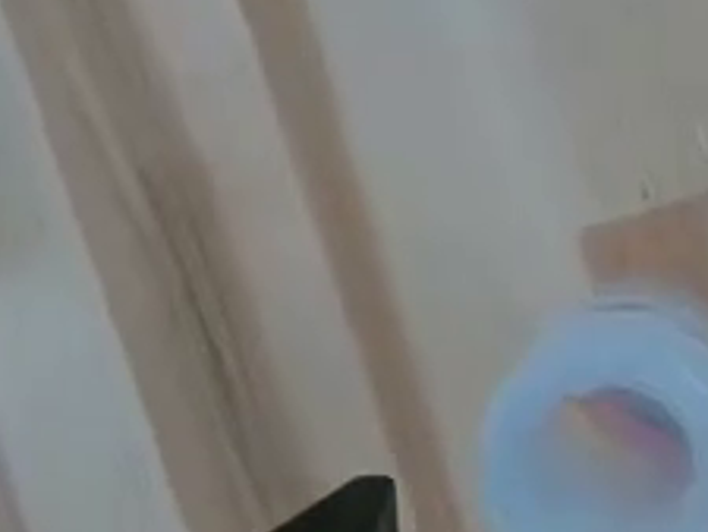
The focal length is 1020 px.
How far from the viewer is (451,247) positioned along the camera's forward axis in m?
0.18

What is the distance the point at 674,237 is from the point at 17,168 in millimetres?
121

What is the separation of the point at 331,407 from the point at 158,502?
4.1 cm

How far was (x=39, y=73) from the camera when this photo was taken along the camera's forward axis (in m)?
0.20

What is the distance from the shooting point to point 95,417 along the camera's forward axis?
0.20 m

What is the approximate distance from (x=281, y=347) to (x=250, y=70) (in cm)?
4.9

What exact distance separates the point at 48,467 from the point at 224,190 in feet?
0.22

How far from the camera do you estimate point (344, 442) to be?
18.8 centimetres

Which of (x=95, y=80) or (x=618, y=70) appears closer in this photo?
(x=618, y=70)

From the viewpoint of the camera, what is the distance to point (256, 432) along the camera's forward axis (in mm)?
193

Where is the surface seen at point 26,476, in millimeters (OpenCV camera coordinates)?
(-63, 42, 211)

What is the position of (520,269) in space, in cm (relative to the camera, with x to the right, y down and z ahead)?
(2.9, 0.1, 17.4)

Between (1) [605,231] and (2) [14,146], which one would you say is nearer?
(1) [605,231]

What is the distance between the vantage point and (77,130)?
199 mm

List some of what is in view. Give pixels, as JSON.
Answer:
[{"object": "lone clear bottle", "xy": [608, 442]}]

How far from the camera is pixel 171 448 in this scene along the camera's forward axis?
0.20 m

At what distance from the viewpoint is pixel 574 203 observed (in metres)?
0.17
